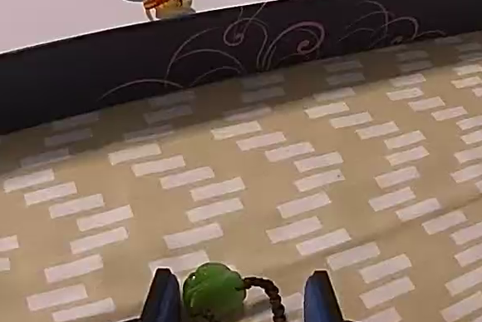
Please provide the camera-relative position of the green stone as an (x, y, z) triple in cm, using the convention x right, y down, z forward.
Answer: (-0.6, 3.3, 12.1)
